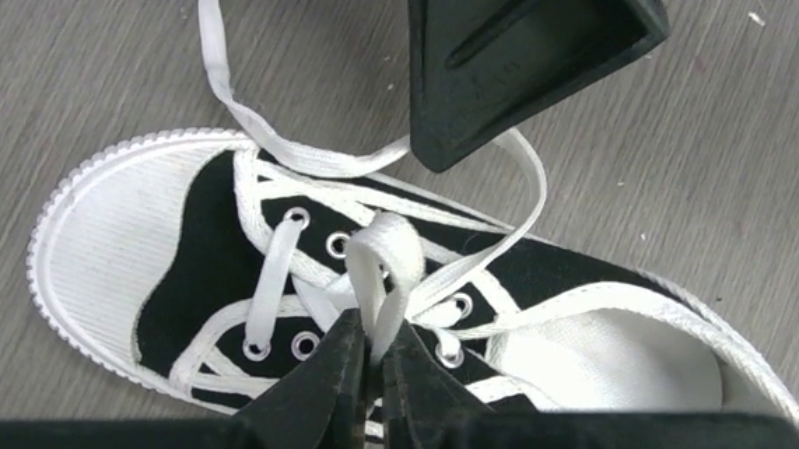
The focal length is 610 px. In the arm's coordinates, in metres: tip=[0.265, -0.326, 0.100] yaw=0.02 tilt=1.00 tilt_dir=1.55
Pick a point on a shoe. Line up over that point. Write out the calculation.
Shoe: at (195, 290)
Spot straight below the gripper: (358, 326)
Gap right in the picture ~ -0.053 m
Gap up in the picture ~ 0.011 m
Picture right, in the arm's axes = (cos(yaw), sin(yaw)) = (cos(0.02), sin(0.02)) = (1.000, 0.020)
Picture up, in the arm's axes = (-sin(yaw), cos(yaw)) = (-0.020, 1.000)
Move = gap right * picture right + gap up * picture up = -0.053 * (1.000, 0.020) + 0.011 * (-0.020, 1.000) = (-0.053, 0.010) m
New position = tip + move = (0.265, -0.326) + (-0.053, 0.010) = (0.212, -0.316) m
Distance to move = sqrt((-0.053)**2 + 0.010**2) = 0.054 m
Lined up already (within 0.02 m)? 0.054 >= 0.02, so no
